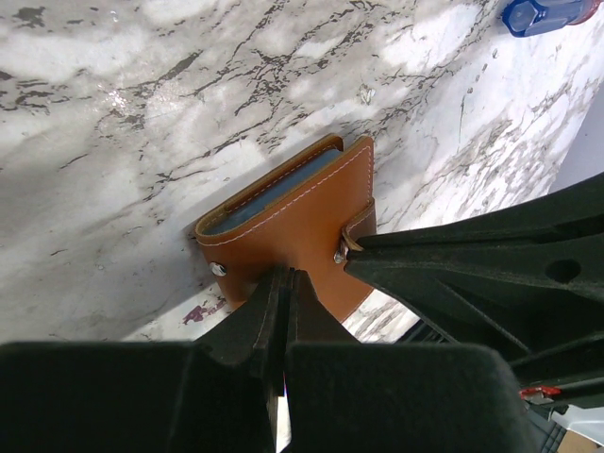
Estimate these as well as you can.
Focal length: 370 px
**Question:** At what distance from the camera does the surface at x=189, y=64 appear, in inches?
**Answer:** 4

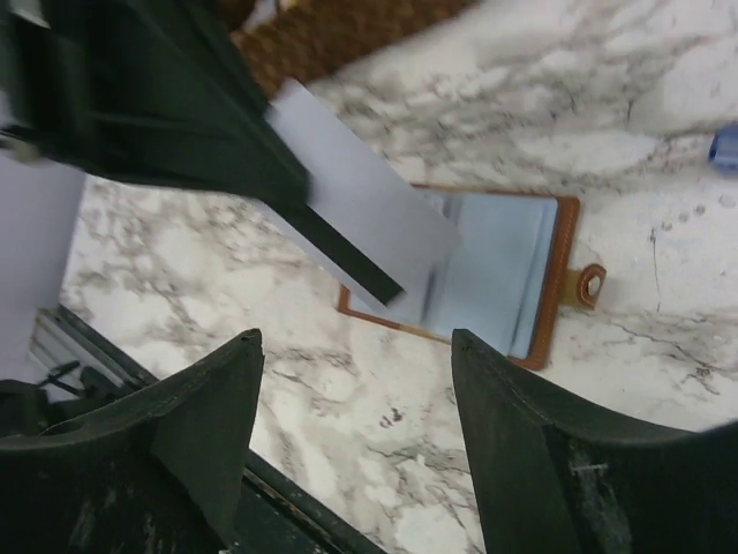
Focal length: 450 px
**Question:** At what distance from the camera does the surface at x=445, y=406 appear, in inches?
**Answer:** 12

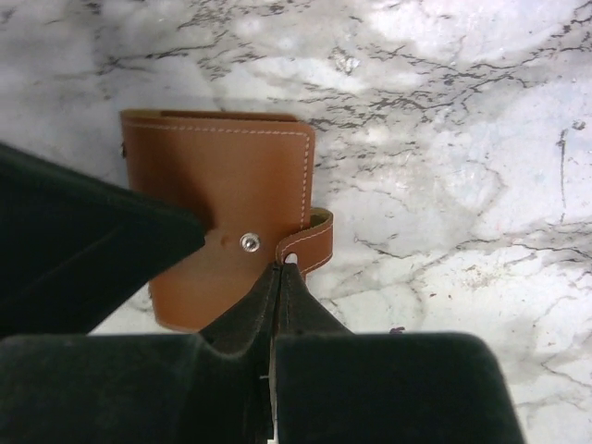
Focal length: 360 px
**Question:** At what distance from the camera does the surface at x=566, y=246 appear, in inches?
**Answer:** 7

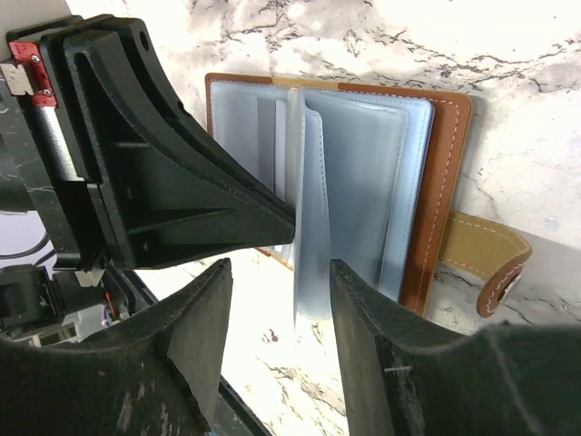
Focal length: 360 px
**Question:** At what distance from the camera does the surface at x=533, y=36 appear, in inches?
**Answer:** 4

